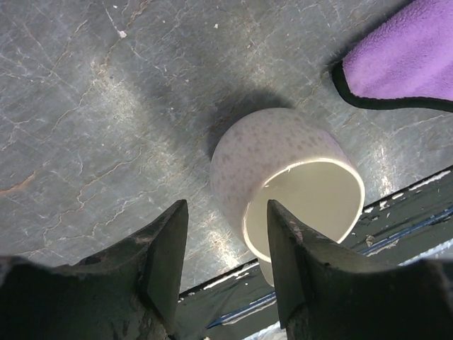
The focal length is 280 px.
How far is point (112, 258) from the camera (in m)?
0.077
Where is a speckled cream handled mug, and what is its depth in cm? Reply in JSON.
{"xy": [276, 163], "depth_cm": 14.4}
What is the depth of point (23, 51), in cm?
16.7
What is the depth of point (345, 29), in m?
0.201
